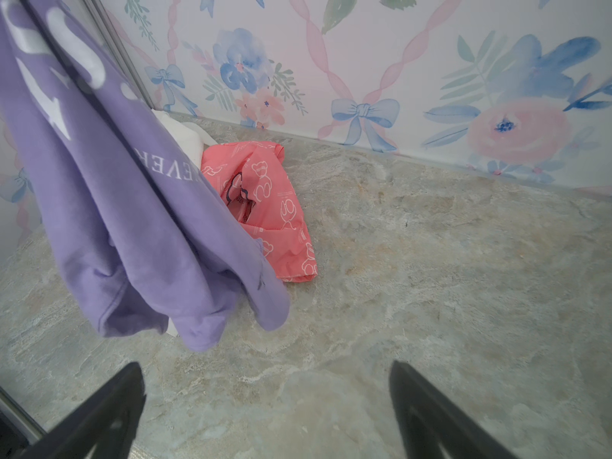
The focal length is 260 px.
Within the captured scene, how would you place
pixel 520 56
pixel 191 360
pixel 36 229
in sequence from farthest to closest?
pixel 36 229, pixel 520 56, pixel 191 360

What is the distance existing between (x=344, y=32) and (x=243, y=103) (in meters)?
0.304

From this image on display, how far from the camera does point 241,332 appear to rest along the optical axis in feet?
1.372

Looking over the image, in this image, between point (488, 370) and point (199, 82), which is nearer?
point (488, 370)

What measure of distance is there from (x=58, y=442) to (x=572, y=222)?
691 mm

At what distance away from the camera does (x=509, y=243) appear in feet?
1.636

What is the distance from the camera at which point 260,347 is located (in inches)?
16.01

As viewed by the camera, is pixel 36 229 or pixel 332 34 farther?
pixel 36 229

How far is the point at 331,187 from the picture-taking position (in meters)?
0.575

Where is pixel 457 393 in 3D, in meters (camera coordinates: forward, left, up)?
(0.382, -0.199, -0.206)

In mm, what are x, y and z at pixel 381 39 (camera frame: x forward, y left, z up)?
(482, -128, 316)

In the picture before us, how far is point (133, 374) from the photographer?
3.34 inches

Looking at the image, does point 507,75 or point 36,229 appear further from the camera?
point 36,229

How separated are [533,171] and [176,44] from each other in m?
0.835

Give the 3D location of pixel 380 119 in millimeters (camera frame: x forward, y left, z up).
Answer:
(593, -156, 224)

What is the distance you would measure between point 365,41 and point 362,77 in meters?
0.060

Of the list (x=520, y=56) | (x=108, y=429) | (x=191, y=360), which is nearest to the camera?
(x=108, y=429)

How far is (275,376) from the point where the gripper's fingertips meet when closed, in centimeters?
33.4

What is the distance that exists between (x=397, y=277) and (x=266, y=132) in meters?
0.468

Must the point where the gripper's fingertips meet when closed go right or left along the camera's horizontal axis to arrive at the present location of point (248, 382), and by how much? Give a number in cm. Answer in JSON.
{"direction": "left", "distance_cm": 7.3}

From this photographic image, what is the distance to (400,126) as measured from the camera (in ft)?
1.934

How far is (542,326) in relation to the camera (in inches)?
16.84

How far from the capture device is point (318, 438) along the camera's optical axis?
13.79 inches

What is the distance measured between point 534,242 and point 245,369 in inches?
20.47

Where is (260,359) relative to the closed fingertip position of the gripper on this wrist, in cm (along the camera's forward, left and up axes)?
(30.5, 5.9, -14.2)

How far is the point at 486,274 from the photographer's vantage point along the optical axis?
46.9 centimetres

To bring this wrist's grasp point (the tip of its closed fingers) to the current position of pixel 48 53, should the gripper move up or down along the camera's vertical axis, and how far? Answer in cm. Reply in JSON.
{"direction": "up", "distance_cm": 13.5}
